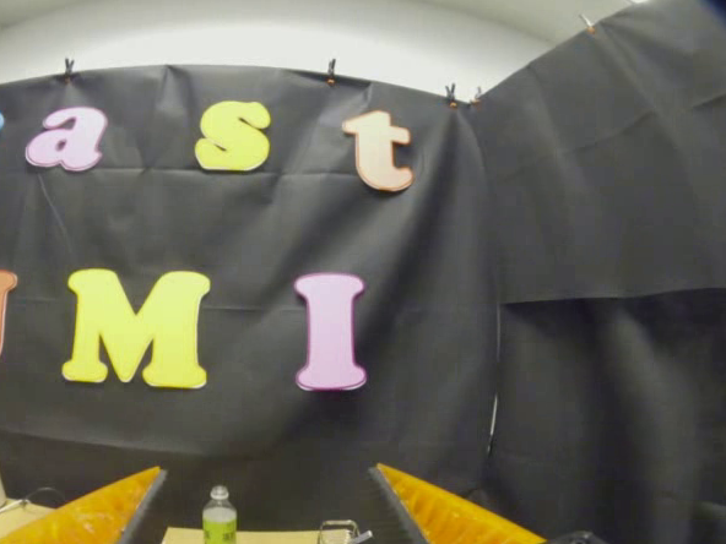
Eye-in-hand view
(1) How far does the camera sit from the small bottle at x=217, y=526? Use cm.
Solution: 50
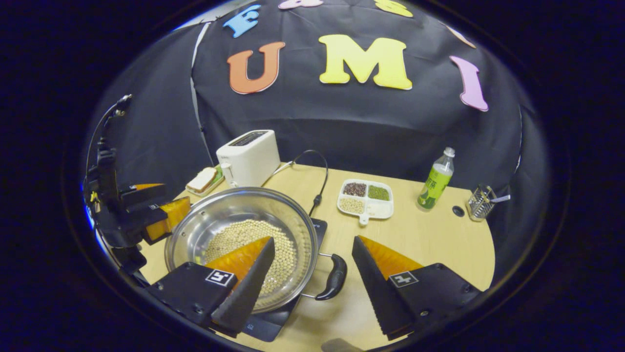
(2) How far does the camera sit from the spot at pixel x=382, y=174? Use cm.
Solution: 64
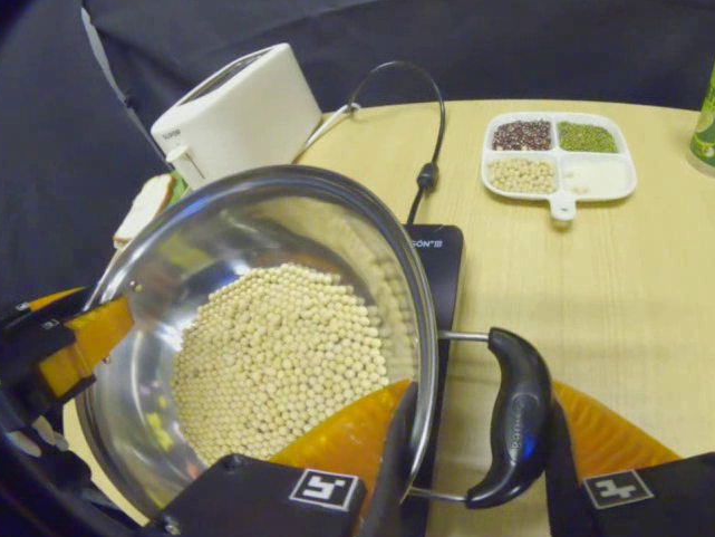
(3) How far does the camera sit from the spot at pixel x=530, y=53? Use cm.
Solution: 40
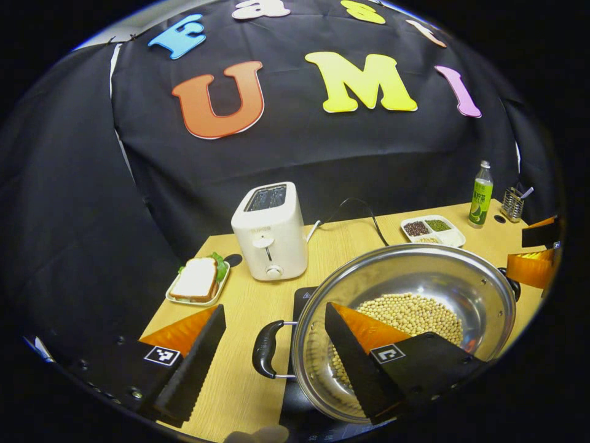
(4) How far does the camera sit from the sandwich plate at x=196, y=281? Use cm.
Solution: 32
